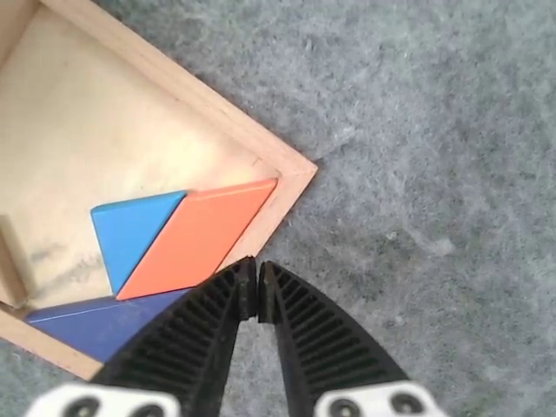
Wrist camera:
1. Can you tell me whether the point at (x=446, y=214) or the light blue triangle at (x=130, y=233) is closer to the camera? Use a full sentence.
Of the point at (x=446, y=214) and the light blue triangle at (x=130, y=233), the camera is closer to the light blue triangle at (x=130, y=233).
2. Estimate how far from the lens the dark blue triangle at (x=112, y=321) is. Use a full sentence.
The distance from the camera to the dark blue triangle at (x=112, y=321) is 152 mm.
3. Looking at this photo, what's the depth of the orange parallelogram at (x=198, y=236)? Use a full sentence.
From the lens, the orange parallelogram at (x=198, y=236) is about 149 mm away.
4. Camera-to-point at (x=21, y=329) range? Use a full sentence.
Seen from the camera, the point at (x=21, y=329) lies at a depth of 149 mm.
